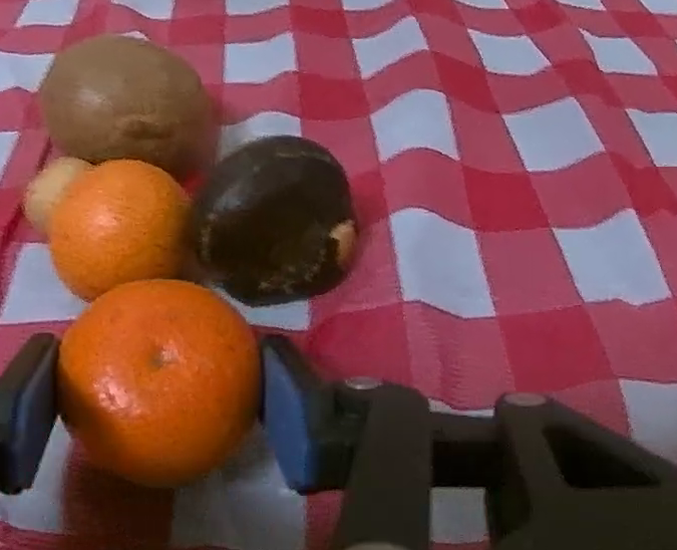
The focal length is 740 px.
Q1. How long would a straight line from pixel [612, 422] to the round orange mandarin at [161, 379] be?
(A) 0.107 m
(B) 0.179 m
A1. (A)

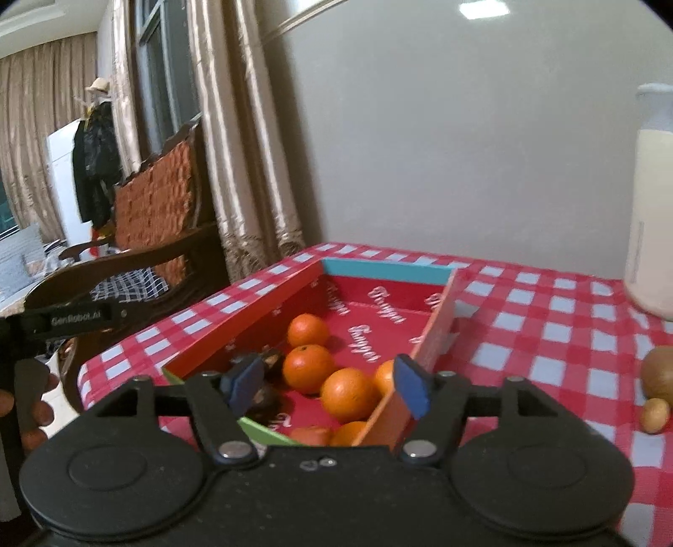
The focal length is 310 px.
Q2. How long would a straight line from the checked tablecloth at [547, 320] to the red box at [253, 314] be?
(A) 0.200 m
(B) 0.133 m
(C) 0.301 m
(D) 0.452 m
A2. (C)

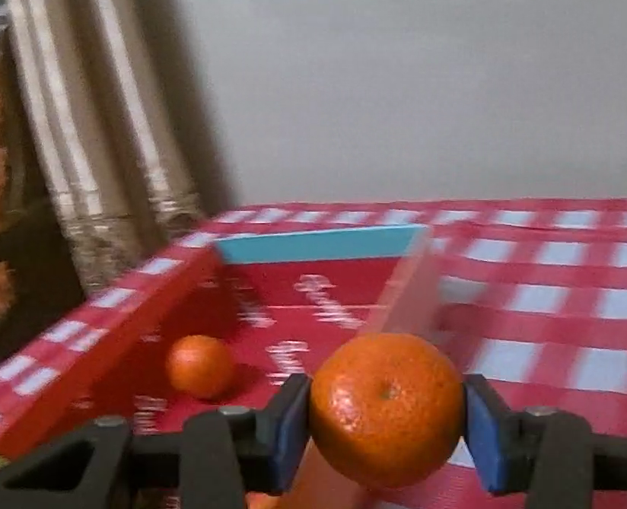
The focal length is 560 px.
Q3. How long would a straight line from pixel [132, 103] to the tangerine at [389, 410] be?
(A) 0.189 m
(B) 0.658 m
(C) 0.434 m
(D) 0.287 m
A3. (B)

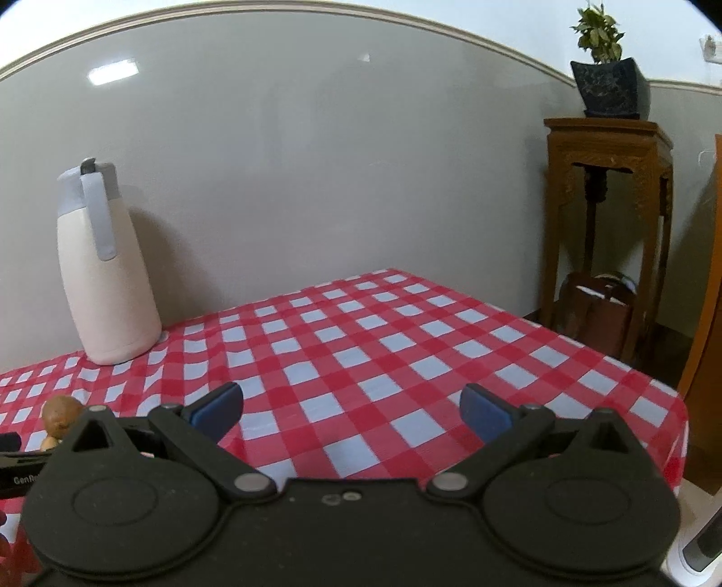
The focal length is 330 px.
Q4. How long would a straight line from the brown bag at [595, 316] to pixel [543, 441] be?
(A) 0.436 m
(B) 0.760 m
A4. (B)

